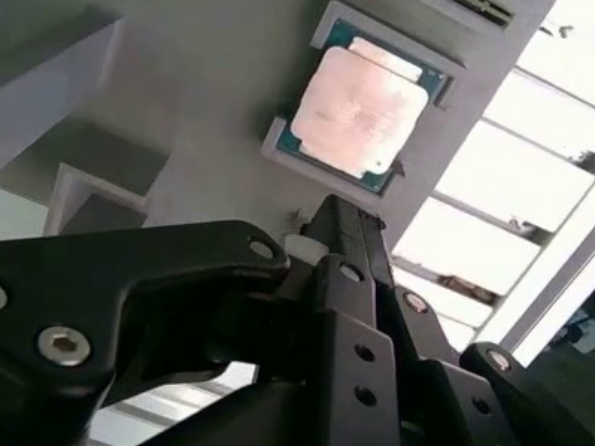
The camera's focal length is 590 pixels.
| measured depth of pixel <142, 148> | 25.5 cm |
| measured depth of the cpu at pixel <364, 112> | 22.8 cm |
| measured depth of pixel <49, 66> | 18.0 cm |
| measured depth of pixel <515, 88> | 24.2 cm |
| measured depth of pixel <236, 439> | 7.4 cm |
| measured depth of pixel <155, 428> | 34.8 cm |
